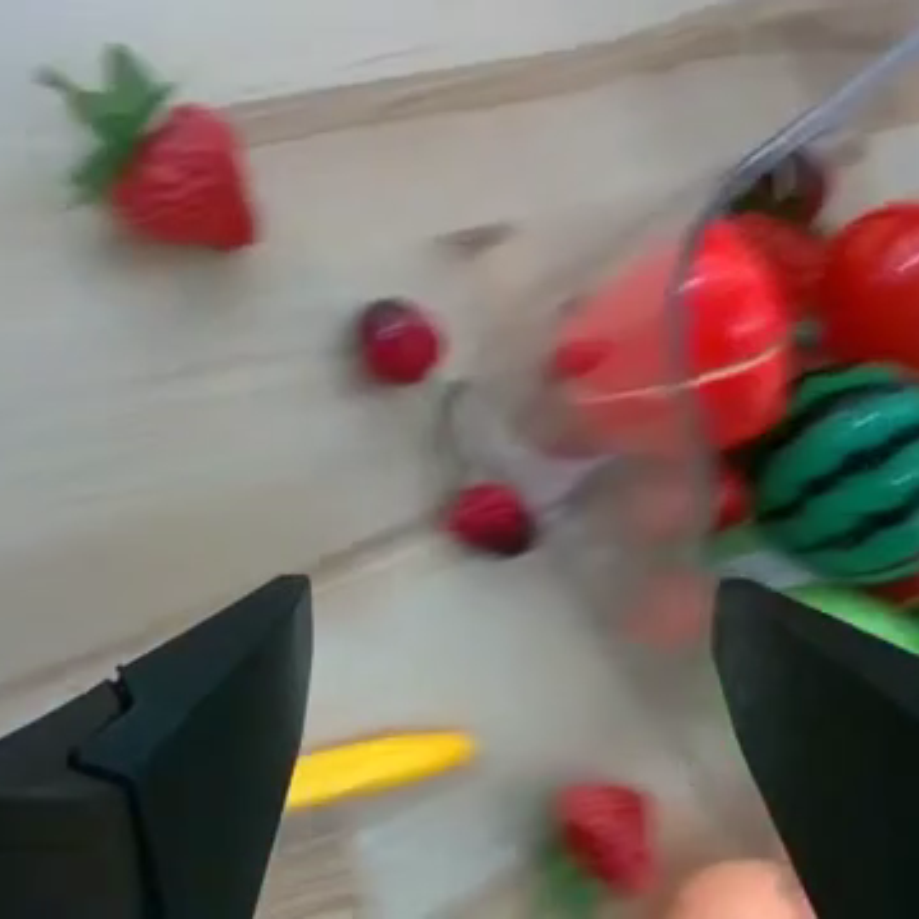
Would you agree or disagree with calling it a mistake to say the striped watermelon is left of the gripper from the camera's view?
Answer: agree
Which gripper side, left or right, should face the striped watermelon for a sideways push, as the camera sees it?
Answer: right
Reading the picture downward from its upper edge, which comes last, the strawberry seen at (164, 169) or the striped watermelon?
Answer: the striped watermelon
